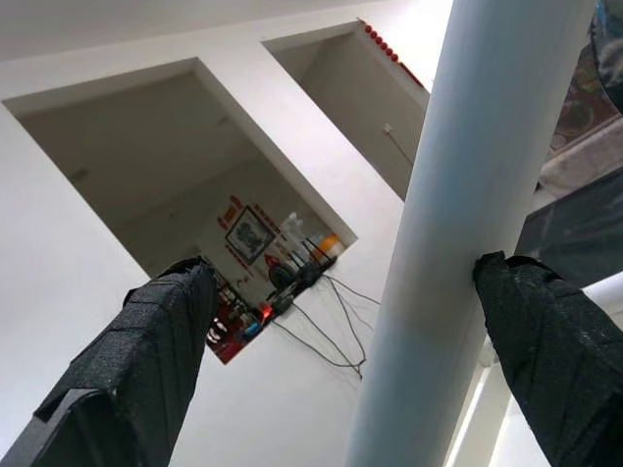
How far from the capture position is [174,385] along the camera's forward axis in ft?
0.251

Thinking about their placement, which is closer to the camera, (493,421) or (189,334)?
(189,334)

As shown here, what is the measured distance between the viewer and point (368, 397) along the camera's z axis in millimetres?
129

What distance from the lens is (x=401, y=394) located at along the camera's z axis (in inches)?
4.76

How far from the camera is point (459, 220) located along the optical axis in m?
0.106

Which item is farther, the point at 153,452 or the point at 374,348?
the point at 374,348

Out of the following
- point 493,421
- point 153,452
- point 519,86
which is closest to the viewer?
point 153,452

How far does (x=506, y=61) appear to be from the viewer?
9.6cm

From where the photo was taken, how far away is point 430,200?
108mm

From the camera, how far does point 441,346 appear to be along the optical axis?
0.115 meters

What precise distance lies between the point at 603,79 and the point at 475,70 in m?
1.164

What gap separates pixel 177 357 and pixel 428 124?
8.6cm

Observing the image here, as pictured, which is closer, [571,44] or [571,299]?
[571,299]

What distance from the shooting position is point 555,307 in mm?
71

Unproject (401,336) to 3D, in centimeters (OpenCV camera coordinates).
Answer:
(2.7, 3.0, 11.8)

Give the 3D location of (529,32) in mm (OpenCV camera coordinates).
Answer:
(52, -48, 95)

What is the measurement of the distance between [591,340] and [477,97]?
0.063m

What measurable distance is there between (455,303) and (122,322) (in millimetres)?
84

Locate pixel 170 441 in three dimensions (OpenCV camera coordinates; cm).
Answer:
(-2.7, 3.9, 7.6)

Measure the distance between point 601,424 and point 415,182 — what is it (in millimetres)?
68

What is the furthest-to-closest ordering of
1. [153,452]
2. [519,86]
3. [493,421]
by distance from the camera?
[493,421] > [519,86] > [153,452]

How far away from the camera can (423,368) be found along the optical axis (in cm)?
11.7

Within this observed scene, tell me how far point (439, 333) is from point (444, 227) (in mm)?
31
